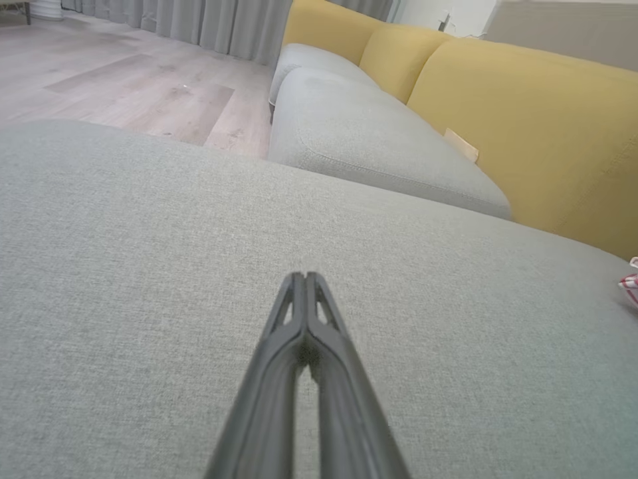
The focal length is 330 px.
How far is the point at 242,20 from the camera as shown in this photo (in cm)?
320.0

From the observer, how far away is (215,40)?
3.246 m

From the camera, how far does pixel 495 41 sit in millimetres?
1619

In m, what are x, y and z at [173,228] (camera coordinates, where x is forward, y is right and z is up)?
(0.259, -0.119, 0.009)

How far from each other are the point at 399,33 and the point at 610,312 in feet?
6.558

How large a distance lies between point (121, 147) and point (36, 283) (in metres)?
0.224

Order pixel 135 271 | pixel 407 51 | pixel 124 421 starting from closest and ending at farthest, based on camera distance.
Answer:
1. pixel 124 421
2. pixel 135 271
3. pixel 407 51

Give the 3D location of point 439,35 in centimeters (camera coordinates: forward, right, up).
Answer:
(160.6, 57.9, 98.3)

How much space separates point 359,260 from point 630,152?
700 millimetres

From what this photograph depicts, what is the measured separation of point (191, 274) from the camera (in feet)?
0.738

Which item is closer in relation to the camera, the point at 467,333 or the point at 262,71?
the point at 467,333

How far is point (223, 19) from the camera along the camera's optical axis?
315.9 centimetres

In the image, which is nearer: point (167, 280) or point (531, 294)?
point (167, 280)

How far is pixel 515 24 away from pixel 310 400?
1908 mm

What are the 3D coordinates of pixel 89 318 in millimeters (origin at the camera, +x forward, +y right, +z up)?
(177, -133, -46)

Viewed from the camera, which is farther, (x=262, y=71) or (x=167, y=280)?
(x=262, y=71)

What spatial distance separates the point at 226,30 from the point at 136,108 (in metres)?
2.303

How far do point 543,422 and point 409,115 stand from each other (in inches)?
44.62

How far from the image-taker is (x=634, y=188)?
0.672 m

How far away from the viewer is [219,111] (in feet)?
5.773

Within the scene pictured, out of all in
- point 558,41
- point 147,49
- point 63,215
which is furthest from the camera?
point 147,49

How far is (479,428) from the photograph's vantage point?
0.203 meters

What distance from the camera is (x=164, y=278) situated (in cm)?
21.5
